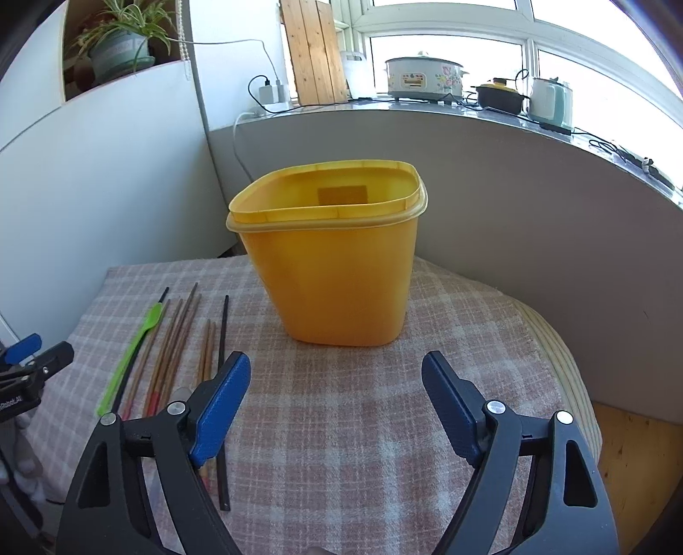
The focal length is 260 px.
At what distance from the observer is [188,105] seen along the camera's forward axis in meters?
0.413

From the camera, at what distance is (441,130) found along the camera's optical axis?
26.2 centimetres

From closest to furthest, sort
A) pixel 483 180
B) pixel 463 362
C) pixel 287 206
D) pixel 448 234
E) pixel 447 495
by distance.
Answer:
pixel 447 495 → pixel 463 362 → pixel 287 206 → pixel 483 180 → pixel 448 234

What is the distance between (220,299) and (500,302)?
0.333 meters

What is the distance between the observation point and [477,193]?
283 millimetres

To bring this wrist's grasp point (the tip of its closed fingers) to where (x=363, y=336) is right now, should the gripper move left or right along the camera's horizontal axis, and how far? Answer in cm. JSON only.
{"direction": "right", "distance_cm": 2.2}

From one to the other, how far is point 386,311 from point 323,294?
52mm

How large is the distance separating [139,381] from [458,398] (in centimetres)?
30.4

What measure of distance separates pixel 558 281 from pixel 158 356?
51.8 cm

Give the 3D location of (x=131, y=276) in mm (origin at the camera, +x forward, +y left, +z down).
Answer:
(374, 377, -13)

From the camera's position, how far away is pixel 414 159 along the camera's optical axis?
0.305 meters

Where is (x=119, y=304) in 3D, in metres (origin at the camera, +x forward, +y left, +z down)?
(0.317, 0.353, 0.034)

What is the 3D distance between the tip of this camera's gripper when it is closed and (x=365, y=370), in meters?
0.101

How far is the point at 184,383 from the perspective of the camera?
0.715 ft

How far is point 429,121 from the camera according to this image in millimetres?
263

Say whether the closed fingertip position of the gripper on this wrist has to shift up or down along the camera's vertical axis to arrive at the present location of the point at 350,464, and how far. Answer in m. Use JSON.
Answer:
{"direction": "down", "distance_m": 0.094}

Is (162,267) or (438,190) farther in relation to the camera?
(162,267)

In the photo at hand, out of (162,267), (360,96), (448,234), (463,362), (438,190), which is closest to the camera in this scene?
(463,362)

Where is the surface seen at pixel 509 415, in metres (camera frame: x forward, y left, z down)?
(0.061, -0.054, 0.041)

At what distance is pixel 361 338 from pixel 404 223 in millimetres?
117

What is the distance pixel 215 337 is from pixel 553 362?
1.152 ft

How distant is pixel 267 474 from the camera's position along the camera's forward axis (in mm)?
153

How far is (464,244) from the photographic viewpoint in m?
0.334

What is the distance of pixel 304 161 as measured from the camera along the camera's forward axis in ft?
1.318

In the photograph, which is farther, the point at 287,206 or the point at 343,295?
the point at 287,206

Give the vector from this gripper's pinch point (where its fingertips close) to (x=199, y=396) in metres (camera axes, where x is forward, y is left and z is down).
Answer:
(-0.055, 0.048, 0.002)

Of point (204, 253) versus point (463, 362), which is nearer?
point (463, 362)
